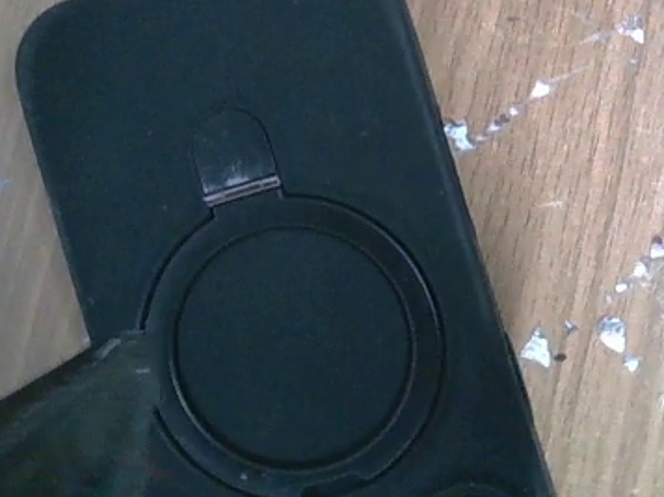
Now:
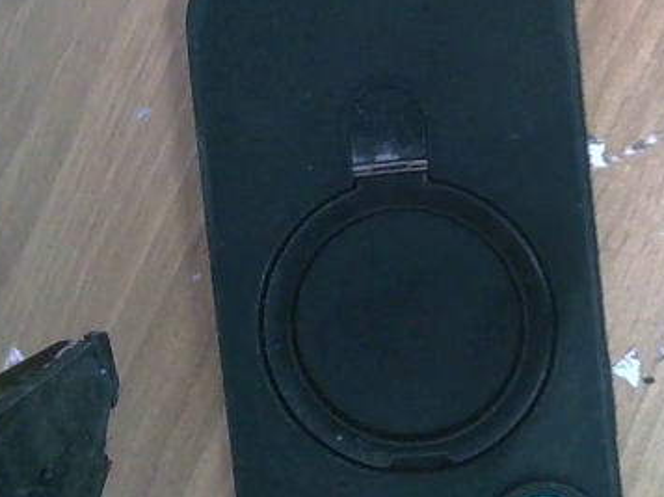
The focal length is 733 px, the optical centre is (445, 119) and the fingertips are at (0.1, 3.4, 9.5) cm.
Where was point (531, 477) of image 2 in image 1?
[447, 481]
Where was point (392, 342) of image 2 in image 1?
[279, 369]
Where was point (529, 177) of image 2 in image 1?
[385, 174]
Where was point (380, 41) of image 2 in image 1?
[212, 65]
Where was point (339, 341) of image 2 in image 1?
[226, 378]
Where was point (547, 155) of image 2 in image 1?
[400, 147]
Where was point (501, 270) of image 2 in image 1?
[375, 274]
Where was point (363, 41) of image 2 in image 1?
[196, 68]
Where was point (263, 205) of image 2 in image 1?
[124, 253]
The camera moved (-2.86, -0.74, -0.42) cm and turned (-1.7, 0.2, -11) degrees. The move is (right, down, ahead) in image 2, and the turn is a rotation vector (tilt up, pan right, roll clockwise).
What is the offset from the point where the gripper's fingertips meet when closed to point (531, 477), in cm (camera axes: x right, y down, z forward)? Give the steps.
In image 1: (447, 481)
Lens distortion: small
With the camera's turn undone = (447, 481) rotated by (1.7, -0.2, 11) degrees = (378, 448)
Shift in x = 378 - 531 = -153 px
Pixels from centre = 378 - 445 = -67 px
Depth = (focal length · move right - pixels from centre · move ahead) / shift = (733 · (-2.86) - (-67) · (-0.42)) / (-153) = (-2096.38 - 28.14) / (-153) = -2124.52 / (-153) = 13.9 cm
Right of the camera = (x - centre x) · depth / focal length = (531 - 445) · 13.9 / 733 = 1.6 cm
Down from the camera = (y - centre y) · depth / focal length = (477 - 119) · 13.9 / 733 = 6.8 cm
Offset = (right, down, depth) - fingertips = (1.6, 6.8, 13.9) - (0.1, 3.4, 9.5) = (1.5, 3.4, 4.4) cm
Is that point where the fingertips would close? no
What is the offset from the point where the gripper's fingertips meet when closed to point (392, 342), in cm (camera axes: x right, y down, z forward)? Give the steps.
In image 1: (279, 369)
Lens distortion: small
With the camera's turn undone = (279, 369) rotated by (1.7, -0.2, 11) degrees = (236, 309)
Shift in x = 236 - 392 = -156 px
Pixels from centre = 236 - 445 = -209 px
Depth = (focal length · move right - pixels from centre · move ahead) / shift = (733 · (-2.86) - (-209) · (-0.42)) / (-156) = (-2096.38 - 87.78) / (-156) = -2184.16 / (-156) = 14.0 cm
Right of the camera = (x - centre x) · depth / focal length = (392 - 445) · 14.0 / 733 = -1.0 cm
Down from the camera = (y - centre y) · depth / focal length = (342 - 119) · 14.0 / 733 = 4.3 cm
Offset = (right, down, depth) - fingertips = (-1.0, 4.3, 14.0) - (0.1, 3.4, 9.5) = (-1.1, 0.9, 4.5) cm
Is that point where the fingertips would close? no
